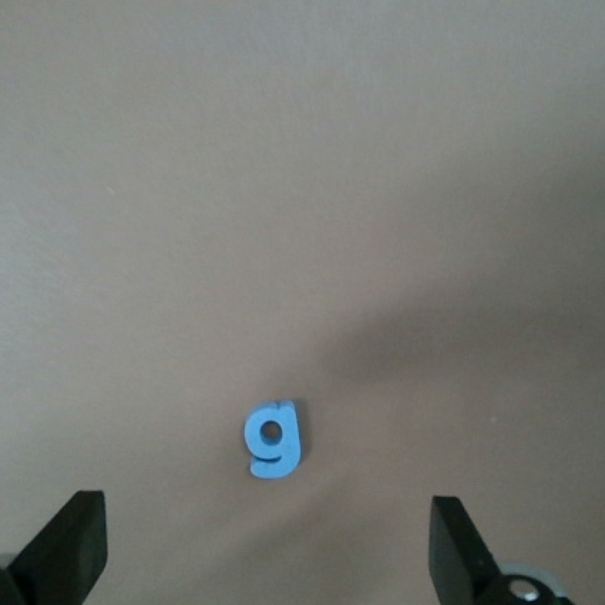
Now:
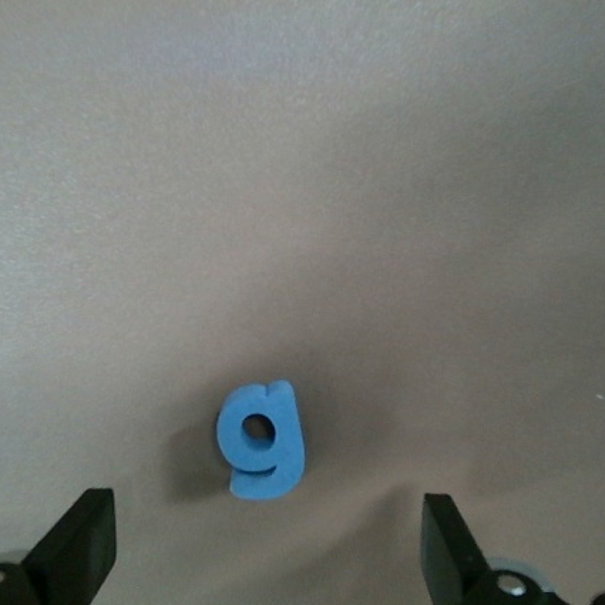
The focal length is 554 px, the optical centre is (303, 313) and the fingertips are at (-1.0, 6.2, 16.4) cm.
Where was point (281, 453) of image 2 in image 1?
[285, 448]
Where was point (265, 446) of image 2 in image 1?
[275, 442]
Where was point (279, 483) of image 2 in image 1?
[283, 468]
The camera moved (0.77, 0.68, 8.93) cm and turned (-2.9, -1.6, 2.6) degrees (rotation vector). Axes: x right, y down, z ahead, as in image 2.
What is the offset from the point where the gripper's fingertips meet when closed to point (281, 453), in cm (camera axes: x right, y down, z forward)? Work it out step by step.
Same point in image 1: (285, 448)
Lens distortion: small
Corrected for the turn = (285, 448) rotated by (2.9, 1.6, -2.6) degrees = (306, 419)
Parallax in y = 419 - 453 = -34 px
Pixels from centre = 419 - 313 = 106 px
Depth = (focal length * move down - pixels from centre * move ahead) / parallax = (554 * 0.68 - 106 * 8.93) / (-34) = (376.72 - 946.58) / (-34) = -569.86 / (-34) = 16.8 cm
Right of the camera = (x - centre x) * depth / focal length = (281 - 303) * 16.8 / 554 = -0.7 cm
Down from the camera = (y - centre y) * depth / focal length = (453 - 313) * 16.8 / 554 = 4.2 cm
From the fingertips = (right, down, depth) - fingertips = (-0.7, 4.2, 16.8) - (-1.0, 6.2, 16.4) = (0.3, -2.0, 0.4) cm
Would closing now pinch that exact spot? no
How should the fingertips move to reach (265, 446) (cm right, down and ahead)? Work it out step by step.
Same point in image 1: (275, 442)
Lens distortion: small
Corrected for the turn = (275, 442) rotated by (2.9, 1.6, -2.6) degrees = (296, 413)
Parallax in y = 413 - 446 = -33 px
Pixels from centre = 413 - 313 = 100 px
Depth = (focal length * move down - pixels from centre * move ahead) / parallax = (554 * 0.68 - 100 * 8.93) / (-33) = (376.72 - 893) / (-33) = -516.28 / (-33) = 15.6 cm
Right of the camera = (x - centre x) * depth / focal length = (265 - 303) * 15.6 / 554 = -1.1 cm
Down from the camera = (y - centre y) * depth / focal length = (446 - 313) * 15.6 / 554 = 3.7 cm
From the fingertips = (right, down, depth) - fingertips = (-1.1, 3.7, 15.6) - (-1.0, 6.2, 16.4) = (-0.1, -2.5, -0.8) cm
Would closing now pinch that exact spot? no
